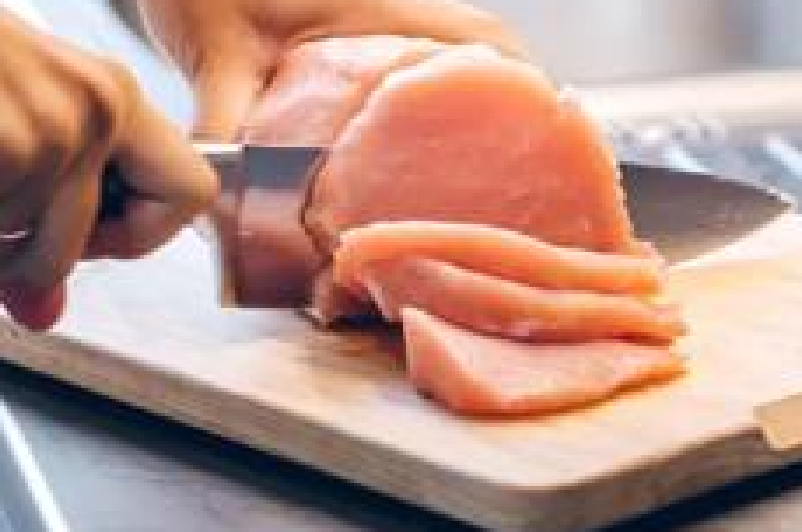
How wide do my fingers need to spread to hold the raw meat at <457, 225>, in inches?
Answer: 3.4 in
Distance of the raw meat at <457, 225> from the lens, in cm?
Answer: 140.8 cm
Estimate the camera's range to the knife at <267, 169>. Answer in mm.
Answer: 1439 mm
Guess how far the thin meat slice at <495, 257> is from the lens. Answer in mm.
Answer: 1394 mm
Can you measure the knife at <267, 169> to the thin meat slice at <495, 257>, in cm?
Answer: 8.6 cm
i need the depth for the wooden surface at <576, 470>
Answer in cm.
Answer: 130.1 cm
